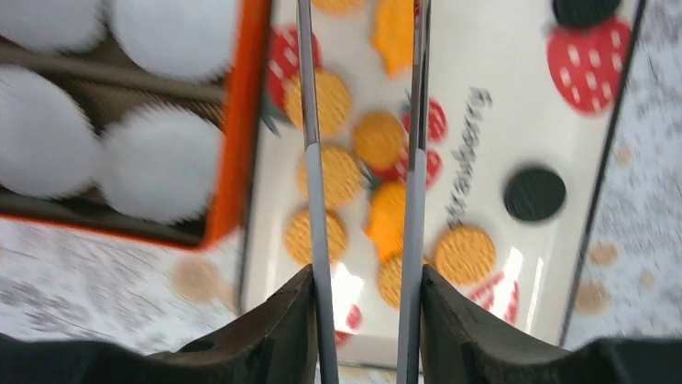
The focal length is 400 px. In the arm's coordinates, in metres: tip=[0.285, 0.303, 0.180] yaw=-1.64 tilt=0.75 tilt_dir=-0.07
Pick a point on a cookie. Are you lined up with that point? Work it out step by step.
Cookie: pixel (463, 254)
Going straight down, the gripper lands at: (371, 223)
Gap right in the picture ≈ 0.073 m
Gap up in the picture ≈ -0.025 m
Picture right, in the arm's axes = (cos(yaw), sin(yaw)) = (cos(-1.64), sin(-1.64)) = (-0.069, -0.998)
Picture up, in the arm's axes = (-sin(yaw), cos(yaw)) = (0.998, -0.069)
Move = gap right × picture right + gap up × picture up = 0.073 × (-0.069, -0.998) + (-0.025) × (0.998, -0.069) = (-0.030, -0.071) m
New position = tip + move = (0.285, 0.303) + (-0.030, -0.071) = (0.255, 0.232) m
Distance to move = √((-0.030)² + (-0.071)²) = 0.077 m
Lined up (within 0.02 m)? 0.077 ≥ 0.02, so no
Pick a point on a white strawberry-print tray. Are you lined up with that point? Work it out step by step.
White strawberry-print tray: pixel (525, 75)
Going straight down, the gripper lands at: (371, 223)
Gap right in the picture ≈ 0.119 m
Gap up in the picture ≈ 0.111 m
Picture right, in the arm's axes = (cos(yaw), sin(yaw)) = (cos(-1.64), sin(-1.64)) = (-0.069, -0.998)
Picture up, in the arm's axes = (-sin(yaw), cos(yaw)) = (0.998, -0.069)
Move = gap right × picture right + gap up × picture up = 0.119 × (-0.069, -0.998) + 0.111 × (0.998, -0.069) = (0.103, -0.126) m
New position = tip + move = (0.285, 0.303) + (0.103, -0.126) = (0.388, 0.177) m
Distance to move = √(0.103² + (-0.126)²) = 0.163 m
Lined up (within 0.02 m)? 0.163 ≥ 0.02, so no
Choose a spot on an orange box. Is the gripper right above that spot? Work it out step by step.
Orange box: pixel (20, 208)
Going straight down, the gripper lands at: (371, 223)
Gap right in the picture ≈ -0.252 m
Gap up in the picture ≈ 0.014 m
Picture right, in the arm's axes = (cos(yaw), sin(yaw)) = (cos(-1.64), sin(-1.64)) = (-0.069, -0.998)
Picture up, in the arm's axes = (-sin(yaw), cos(yaw)) = (0.998, -0.069)
Move = gap right × picture right + gap up × picture up = -0.252 × (-0.069, -0.998) + 0.014 × (0.998, -0.069) = (0.031, 0.251) m
New position = tip + move = (0.285, 0.303) + (0.031, 0.251) = (0.316, 0.554) m
Distance to move = √(0.031² + 0.251²) = 0.253 m
Lined up (within 0.02 m)? 0.253 ≥ 0.02, so no
